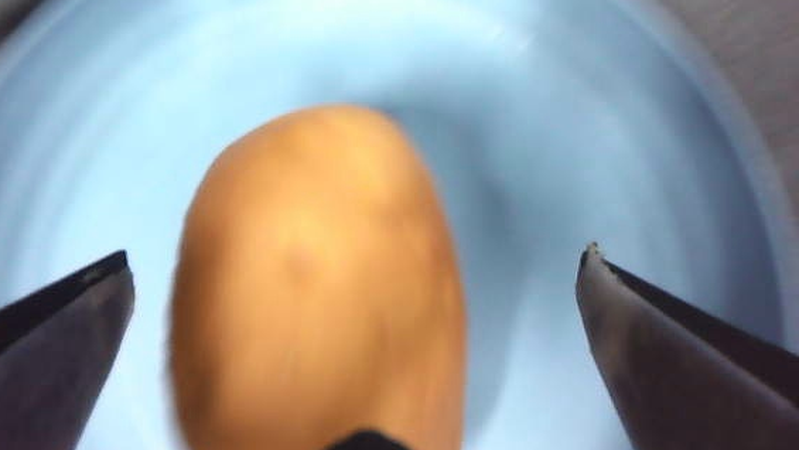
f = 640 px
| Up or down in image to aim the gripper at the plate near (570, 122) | up |
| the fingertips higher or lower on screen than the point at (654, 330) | higher |
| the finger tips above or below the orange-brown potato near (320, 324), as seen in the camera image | above |
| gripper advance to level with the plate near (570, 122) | 4.0 cm |
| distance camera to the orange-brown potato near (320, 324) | 10.8 cm |
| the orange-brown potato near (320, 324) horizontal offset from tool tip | 0.6 cm to the left |
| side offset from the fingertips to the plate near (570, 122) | 5.5 cm to the right |
